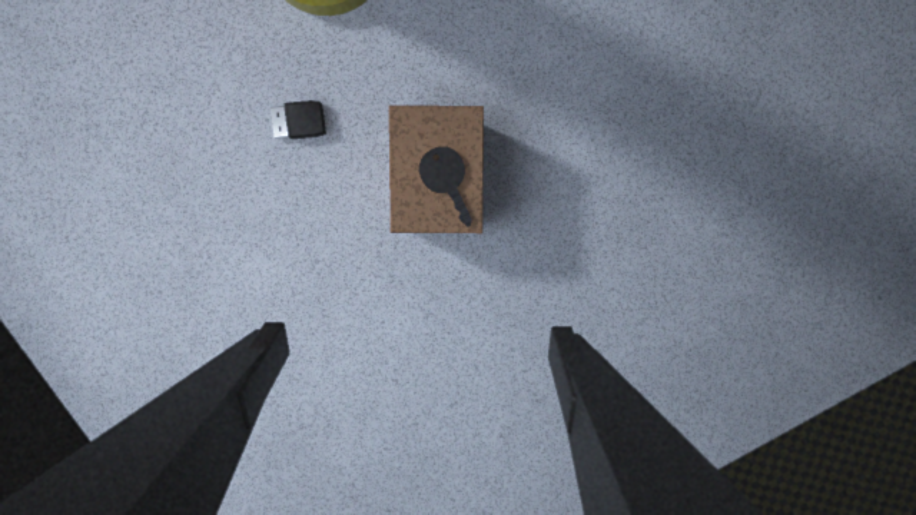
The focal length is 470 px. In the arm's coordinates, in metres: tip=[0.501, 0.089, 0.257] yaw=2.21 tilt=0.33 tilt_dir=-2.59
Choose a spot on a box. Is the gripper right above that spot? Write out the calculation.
Box: pixel (407, 158)
Spot straight below the gripper: (438, 247)
Error right in the image ≈ -0.017 m
Error up in the image ≈ 0.059 m
Image right, in the arm's axes = (cos(yaw), sin(yaw)) = (cos(2.21), sin(2.21)) = (-0.597, 0.803)
Image up, in the arm's axes = (-sin(yaw), cos(yaw)) = (-0.803, -0.597)
Move = error right × image right + error up × image up = -0.017 × (-0.597, 0.803) + 0.059 × (-0.803, -0.597) = (-0.037, -0.049) m
Target = tip + move = (0.501, 0.089) + (-0.037, -0.049) = (0.464, 0.040) m
Distance to move = √((-0.037)² + (-0.049)²) = 0.061 m
Lined up (within 0.02 m)? 0.061 ≥ 0.02, so no
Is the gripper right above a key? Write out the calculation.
Key: pixel (445, 176)
Spot straight below the gripper: (438, 247)
Error right in the image ≈ 0.006 m
Error up in the image ≈ 0.048 m
Image right, in the arm's axes = (cos(yaw), sin(yaw)) = (cos(2.21), sin(2.21)) = (-0.597, 0.803)
Image up, in the arm's axes = (-sin(yaw), cos(yaw)) = (-0.803, -0.597)
Move = error right × image right + error up × image up = 0.006 × (-0.597, 0.803) + 0.048 × (-0.803, -0.597) = (-0.042, -0.024) m
Target = tip + move = (0.501, 0.089) + (-0.042, -0.024) = (0.459, 0.065) m
Distance to move = √((-0.042)² + (-0.024)²) = 0.048 m
Lined up (within 0.02 m)? 0.048 ≥ 0.02, so no
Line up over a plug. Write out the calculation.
Plug: pixel (298, 120)
Spot straight below the gripper: (438, 247)
Error right in the image ≈ -0.096 m
Error up in the image ≈ 0.087 m
Image right, in the arm's axes = (cos(yaw), sin(yaw)) = (cos(2.21), sin(2.21)) = (-0.597, 0.803)
Image up, in the arm's axes = (-sin(yaw), cos(yaw)) = (-0.803, -0.597)
Move = error right × image right + error up × image up = -0.096 × (-0.597, 0.803) + 0.087 × (-0.803, -0.597) = (-0.013, -0.129) m
Target = tip + move = (0.501, 0.089) + (-0.013, -0.129) = (0.488, -0.040) m
Distance to move = √((-0.013)² + (-0.129)²) = 0.130 m
Lined up already (within 0.02 m)? 0.130 ≥ 0.02, so no
